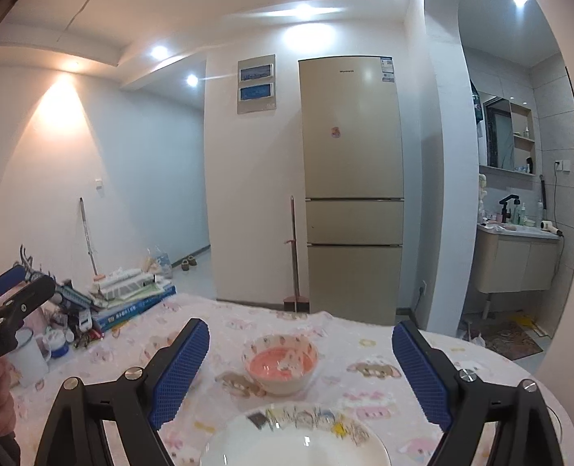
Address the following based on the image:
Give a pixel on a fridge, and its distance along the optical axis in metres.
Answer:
(353,192), 1.251 metres

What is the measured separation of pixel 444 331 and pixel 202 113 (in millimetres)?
4352

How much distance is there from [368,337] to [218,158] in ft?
6.002

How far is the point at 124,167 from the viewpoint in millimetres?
2375

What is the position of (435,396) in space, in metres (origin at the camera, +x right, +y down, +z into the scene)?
(0.050, 0.054, 0.060)

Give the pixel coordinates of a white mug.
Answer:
(30, 356)

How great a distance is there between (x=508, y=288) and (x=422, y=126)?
1.260 metres

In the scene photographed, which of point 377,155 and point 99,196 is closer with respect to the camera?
point 377,155

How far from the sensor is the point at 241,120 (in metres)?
1.828

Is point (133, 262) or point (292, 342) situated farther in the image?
point (133, 262)

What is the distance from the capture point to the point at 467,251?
1.195 metres

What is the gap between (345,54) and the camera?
152.9 centimetres

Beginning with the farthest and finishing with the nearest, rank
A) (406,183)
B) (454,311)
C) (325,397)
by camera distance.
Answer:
1. (406,183)
2. (454,311)
3. (325,397)

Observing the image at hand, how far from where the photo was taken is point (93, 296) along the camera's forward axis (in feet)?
1.688

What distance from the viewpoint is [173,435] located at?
0.239 m

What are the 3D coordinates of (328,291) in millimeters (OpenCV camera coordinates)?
(233, 333, 1387)

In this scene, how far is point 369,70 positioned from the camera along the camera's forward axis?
108.9 centimetres

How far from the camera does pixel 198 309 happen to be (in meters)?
0.634

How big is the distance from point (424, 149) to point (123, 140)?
2969 millimetres
